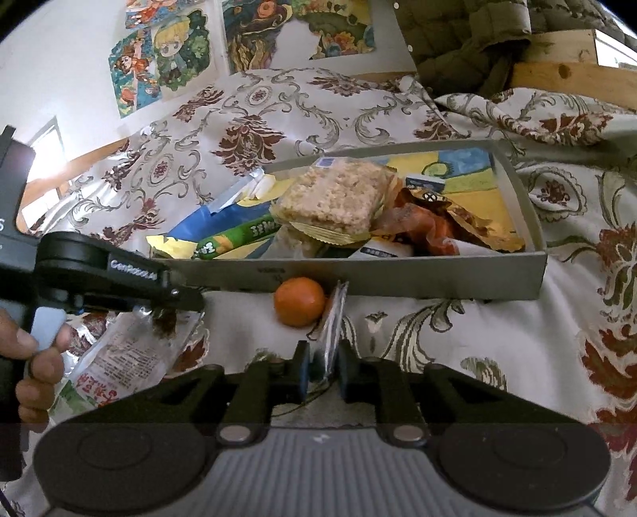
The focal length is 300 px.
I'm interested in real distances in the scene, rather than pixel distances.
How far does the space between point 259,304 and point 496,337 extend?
6.20 inches

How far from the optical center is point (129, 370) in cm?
17.7

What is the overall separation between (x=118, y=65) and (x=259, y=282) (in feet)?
4.457

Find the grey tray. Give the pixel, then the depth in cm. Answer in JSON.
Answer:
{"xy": [398, 275], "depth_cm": 17.0}

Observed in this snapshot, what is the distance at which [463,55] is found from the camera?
1.470 ft

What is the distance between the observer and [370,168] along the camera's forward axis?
251 mm

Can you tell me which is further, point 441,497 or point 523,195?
point 523,195

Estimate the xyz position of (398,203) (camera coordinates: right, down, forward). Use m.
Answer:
(0.058, -0.056, 0.216)

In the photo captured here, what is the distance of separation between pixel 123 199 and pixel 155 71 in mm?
772

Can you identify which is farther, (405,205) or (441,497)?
(405,205)

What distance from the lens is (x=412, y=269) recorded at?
165 mm

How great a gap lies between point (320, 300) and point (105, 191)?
59.6cm

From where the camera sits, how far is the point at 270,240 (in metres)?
0.264

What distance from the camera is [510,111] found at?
0.334 meters

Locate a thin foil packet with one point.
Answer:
(333, 318)

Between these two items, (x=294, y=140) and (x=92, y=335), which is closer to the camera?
(x=92, y=335)

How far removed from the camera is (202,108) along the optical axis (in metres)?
0.593

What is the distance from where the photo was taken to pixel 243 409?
0.065 m

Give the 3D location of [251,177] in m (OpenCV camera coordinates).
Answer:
(-0.109, -0.152, 0.428)
